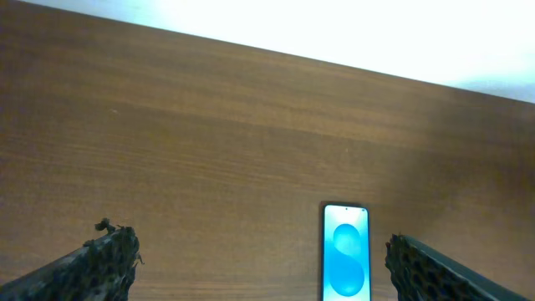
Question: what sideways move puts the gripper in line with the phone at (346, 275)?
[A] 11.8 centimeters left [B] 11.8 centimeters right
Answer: [B] 11.8 centimeters right

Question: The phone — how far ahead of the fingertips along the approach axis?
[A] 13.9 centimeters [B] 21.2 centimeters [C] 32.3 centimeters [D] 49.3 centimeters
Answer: [B] 21.2 centimeters

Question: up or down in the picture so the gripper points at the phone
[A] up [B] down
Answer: [B] down

